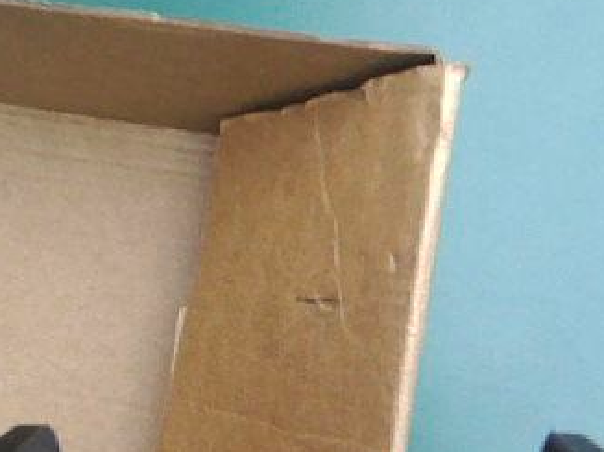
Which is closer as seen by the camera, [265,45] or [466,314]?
[265,45]

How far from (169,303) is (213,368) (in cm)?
4.9

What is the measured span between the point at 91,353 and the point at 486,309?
5.27 inches

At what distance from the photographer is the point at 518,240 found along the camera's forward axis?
0.31 metres

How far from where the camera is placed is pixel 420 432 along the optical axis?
300 mm

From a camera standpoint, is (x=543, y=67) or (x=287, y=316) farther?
(x=543, y=67)

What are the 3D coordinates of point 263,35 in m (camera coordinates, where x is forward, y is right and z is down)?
(0.216, -0.009, -0.045)

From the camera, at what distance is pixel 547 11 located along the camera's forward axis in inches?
12.60

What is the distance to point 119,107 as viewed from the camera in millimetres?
303

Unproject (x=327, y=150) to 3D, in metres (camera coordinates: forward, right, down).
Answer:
(0.239, 0.007, -0.020)

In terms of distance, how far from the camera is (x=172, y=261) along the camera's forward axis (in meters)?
0.31

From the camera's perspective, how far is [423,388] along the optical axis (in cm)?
30.2

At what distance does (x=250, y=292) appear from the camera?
257 millimetres

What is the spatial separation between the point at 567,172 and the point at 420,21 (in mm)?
73

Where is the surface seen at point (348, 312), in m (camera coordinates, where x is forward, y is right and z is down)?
(0.219, 0.011, 0.021)

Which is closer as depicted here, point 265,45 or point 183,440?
point 265,45

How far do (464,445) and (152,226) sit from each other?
0.13m

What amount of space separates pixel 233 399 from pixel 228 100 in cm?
8.8

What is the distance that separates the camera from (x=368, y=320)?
21.2cm

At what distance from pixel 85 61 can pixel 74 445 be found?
128 mm

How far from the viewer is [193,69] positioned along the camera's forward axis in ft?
0.82
